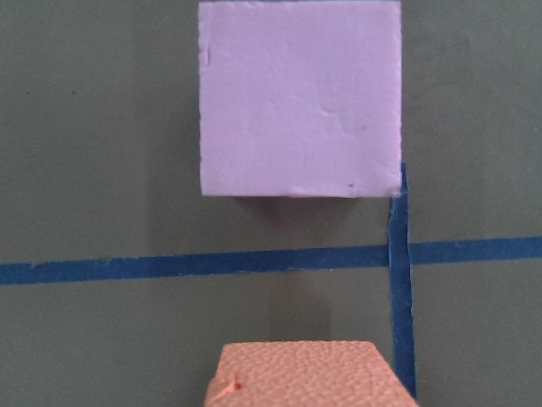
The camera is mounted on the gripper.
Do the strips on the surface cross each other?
Yes, the two strips cross on the right side of the photo.
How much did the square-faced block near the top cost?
I can't tell from the photo what the block cost.
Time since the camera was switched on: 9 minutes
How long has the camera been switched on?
The camera has been on for 9 minutes.
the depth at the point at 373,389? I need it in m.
0.119 m
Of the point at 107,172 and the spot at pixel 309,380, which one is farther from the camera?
the point at 107,172
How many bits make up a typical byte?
A typical byte is made up of eight bits.
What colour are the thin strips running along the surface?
The strips are blue.
